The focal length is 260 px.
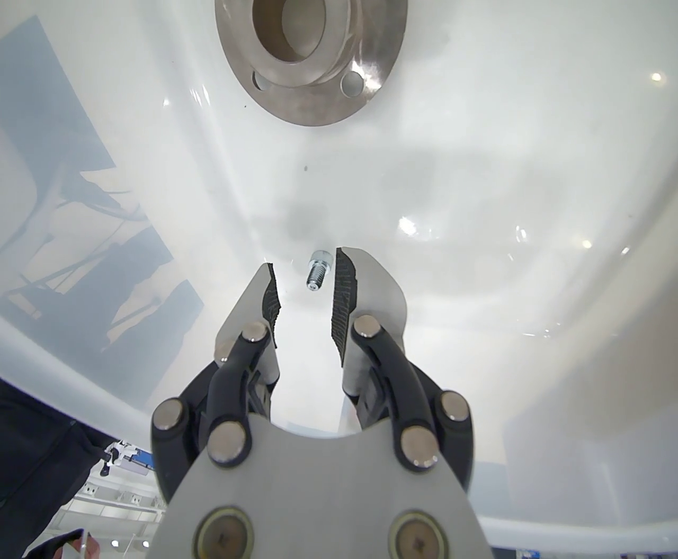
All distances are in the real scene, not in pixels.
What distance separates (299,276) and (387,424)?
4.31 inches

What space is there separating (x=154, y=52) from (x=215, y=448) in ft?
0.434

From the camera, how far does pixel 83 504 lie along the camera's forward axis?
11.212ft

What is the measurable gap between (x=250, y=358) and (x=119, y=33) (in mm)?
128

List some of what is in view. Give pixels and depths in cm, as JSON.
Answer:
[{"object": "small silver bolt", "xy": [316, 270], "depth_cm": 13.7}, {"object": "tray floor", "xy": [476, 160], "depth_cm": 9.3}, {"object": "round metal flange", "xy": [311, 54], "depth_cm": 6.9}]

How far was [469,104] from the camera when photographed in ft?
0.269

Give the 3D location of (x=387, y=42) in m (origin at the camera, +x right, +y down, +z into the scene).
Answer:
(0.019, -0.068, 0.073)

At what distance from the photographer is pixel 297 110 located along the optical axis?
0.089 meters

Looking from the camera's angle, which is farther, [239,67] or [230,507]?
[239,67]

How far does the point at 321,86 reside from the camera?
0.264 ft

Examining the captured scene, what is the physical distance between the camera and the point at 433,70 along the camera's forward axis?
0.256 ft

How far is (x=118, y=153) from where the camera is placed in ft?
0.406

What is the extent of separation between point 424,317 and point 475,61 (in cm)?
13.1

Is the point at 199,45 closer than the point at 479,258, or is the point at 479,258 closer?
the point at 199,45

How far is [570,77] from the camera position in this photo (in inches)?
2.74

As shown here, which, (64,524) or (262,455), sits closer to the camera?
(262,455)

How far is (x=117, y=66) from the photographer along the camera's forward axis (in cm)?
9.6

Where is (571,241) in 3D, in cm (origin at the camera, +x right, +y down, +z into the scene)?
(10.8, -1.3, 10.5)
